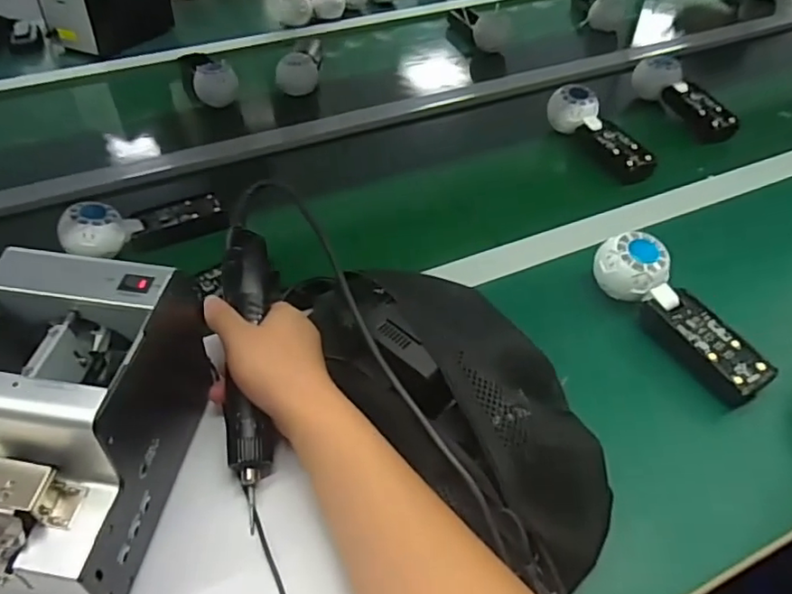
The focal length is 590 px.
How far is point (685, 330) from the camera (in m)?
0.496
